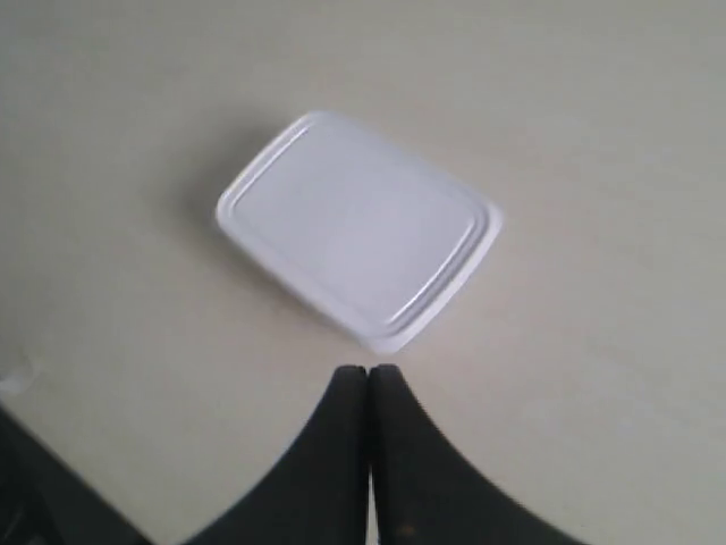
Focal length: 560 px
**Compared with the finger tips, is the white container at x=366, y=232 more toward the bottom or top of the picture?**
Top

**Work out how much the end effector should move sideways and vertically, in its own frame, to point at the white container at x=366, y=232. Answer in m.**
0.006 m to the right, 0.055 m down

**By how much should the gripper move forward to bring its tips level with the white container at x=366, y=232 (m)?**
0.285 m

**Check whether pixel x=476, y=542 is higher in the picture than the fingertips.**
No

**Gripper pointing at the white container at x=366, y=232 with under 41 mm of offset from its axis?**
No

